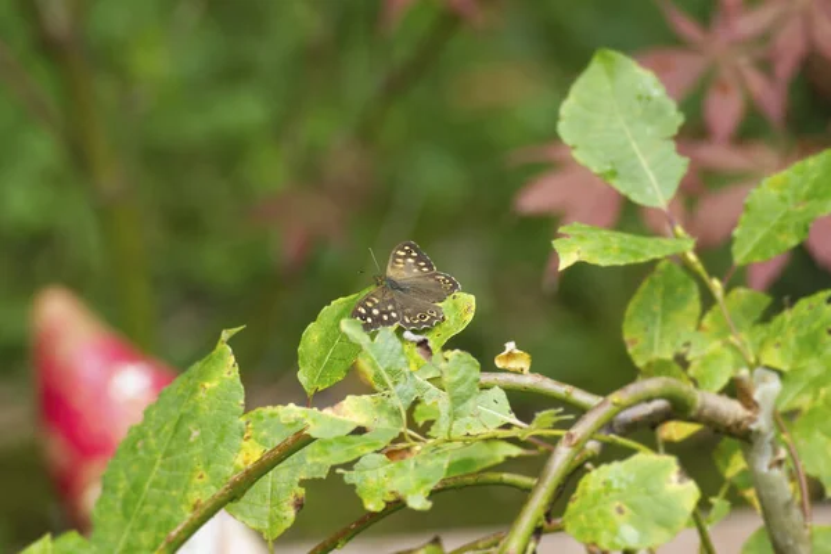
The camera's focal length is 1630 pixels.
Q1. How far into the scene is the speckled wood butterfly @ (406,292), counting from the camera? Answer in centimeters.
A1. 80.1 centimeters.

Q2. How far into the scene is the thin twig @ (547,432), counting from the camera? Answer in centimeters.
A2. 66.1 centimeters.

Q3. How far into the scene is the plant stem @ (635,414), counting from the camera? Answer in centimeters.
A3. 70.1 centimeters.

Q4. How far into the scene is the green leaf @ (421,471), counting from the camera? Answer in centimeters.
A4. 64.0 centimeters.

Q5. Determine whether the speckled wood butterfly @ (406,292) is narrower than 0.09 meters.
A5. Yes.

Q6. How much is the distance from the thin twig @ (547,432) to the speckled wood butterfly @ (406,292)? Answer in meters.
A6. 0.161 meters.

